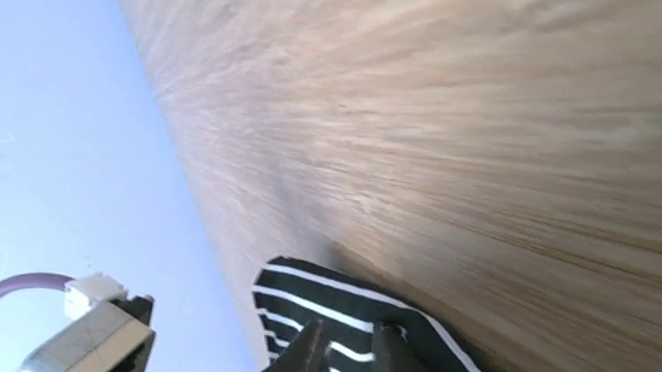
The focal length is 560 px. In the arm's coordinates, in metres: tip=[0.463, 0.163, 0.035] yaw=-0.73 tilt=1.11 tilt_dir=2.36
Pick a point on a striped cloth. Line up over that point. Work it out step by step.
Striped cloth: pixel (294, 291)
Where the gripper would land: (380, 316)
Offset right in the image ≈ -0.044 m
Offset up in the image ≈ -0.032 m, ignoring height (the point only appears above the landing spot because of the viewpoint)
Image right, in the arm's axes = (cos(yaw), sin(yaw)) = (cos(-0.73), sin(-0.73)) = (0.745, -0.667)
Image up, in the arm's axes = (-sin(yaw), cos(yaw)) = (0.667, 0.745)
Move = offset right × image right + offset up × image up = -0.044 × (0.745, -0.667) + (-0.032) × (0.667, 0.745) = (-0.054, 0.006) m
Target = tip + move = (0.463, 0.163) + (-0.054, 0.006) = (0.409, 0.169) m
Length of the move = √((-0.054)² + 0.006²) = 0.054 m
Lined up to begin with (within 0.02 m)? 0.054 ≥ 0.02, so no
